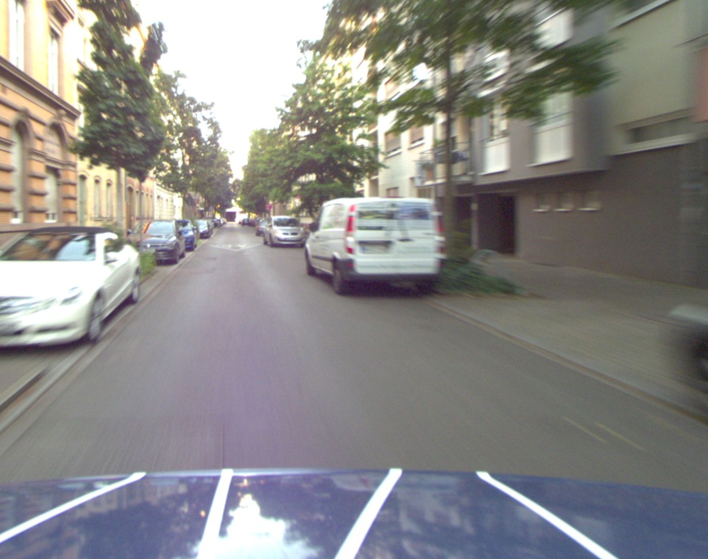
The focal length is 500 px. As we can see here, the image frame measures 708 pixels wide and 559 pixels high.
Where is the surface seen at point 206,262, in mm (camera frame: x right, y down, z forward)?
(-5312, -581, 17116)

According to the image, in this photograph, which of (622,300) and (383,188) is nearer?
(622,300)

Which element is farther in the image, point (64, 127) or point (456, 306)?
point (64, 127)

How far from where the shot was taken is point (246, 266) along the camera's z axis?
51.8 ft

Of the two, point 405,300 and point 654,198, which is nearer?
point 405,300

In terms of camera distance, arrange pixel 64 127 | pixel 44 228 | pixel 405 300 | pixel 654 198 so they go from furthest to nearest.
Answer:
pixel 64 127 → pixel 44 228 → pixel 654 198 → pixel 405 300

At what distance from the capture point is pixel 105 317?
616 centimetres

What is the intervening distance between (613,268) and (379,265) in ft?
19.9

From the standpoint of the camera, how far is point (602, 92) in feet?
36.5

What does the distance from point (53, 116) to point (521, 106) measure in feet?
48.9

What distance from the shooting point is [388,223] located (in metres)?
9.33

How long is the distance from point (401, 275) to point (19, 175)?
12511 millimetres

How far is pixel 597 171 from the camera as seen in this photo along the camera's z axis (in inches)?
491

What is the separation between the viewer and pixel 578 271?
13770 mm

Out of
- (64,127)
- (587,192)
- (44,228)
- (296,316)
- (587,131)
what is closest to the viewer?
(296,316)

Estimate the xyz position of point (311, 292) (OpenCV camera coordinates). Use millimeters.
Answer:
(-1040, 272, 11166)

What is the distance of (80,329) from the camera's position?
510 cm

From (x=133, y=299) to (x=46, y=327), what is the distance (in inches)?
129

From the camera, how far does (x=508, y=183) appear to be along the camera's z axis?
50.7 feet

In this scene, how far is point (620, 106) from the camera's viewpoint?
12.1 metres

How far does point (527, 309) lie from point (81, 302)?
7.37 m

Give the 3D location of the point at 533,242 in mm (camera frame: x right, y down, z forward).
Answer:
(4626, -1121, 15430)

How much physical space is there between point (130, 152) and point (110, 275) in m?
4.60
